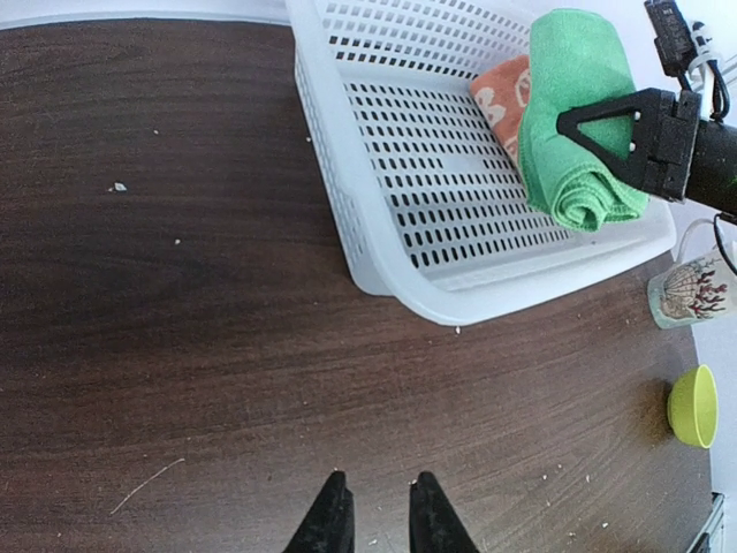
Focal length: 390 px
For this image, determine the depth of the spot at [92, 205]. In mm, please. 189
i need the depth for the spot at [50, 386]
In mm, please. 154
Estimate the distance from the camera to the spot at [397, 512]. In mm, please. 220
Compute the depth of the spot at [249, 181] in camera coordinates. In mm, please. 240
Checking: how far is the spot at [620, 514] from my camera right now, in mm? 312
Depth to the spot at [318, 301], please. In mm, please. 239
